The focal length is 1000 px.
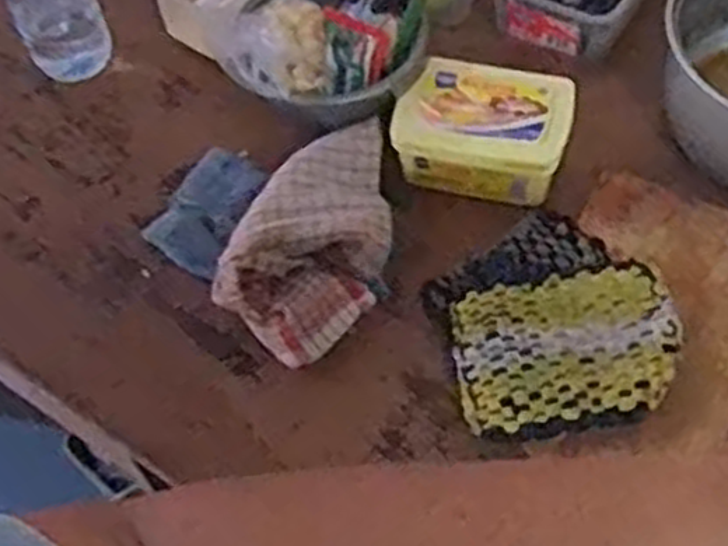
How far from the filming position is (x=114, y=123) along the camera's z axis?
84.2 cm

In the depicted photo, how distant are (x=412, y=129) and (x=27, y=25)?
0.347 meters

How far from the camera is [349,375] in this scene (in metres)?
0.720

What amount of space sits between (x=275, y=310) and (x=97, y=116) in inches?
10.84

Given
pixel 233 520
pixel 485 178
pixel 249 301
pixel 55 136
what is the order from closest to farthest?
pixel 233 520, pixel 249 301, pixel 485 178, pixel 55 136

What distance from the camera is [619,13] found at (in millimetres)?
801

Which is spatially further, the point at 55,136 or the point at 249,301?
the point at 55,136

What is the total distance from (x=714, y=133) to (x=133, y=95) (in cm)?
49.3

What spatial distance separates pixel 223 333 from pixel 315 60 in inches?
9.23

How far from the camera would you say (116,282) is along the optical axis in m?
0.775

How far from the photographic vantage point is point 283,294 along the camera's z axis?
0.688 m

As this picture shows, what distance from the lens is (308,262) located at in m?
0.692

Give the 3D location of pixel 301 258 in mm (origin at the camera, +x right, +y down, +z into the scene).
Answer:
(-42, -11, 690)

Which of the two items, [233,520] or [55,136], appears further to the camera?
[55,136]

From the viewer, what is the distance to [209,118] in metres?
0.847

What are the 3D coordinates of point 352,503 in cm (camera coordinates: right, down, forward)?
(-0.3, 7.7, 34.8)

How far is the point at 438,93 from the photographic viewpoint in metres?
0.773

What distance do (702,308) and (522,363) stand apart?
14.0 centimetres

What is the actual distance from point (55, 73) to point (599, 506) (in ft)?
2.293

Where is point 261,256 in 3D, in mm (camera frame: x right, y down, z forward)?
(-68, -12, 678)

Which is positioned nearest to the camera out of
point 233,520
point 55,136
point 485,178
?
point 233,520

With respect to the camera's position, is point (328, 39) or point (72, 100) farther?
point (72, 100)

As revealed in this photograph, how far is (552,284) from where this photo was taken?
27.57 inches
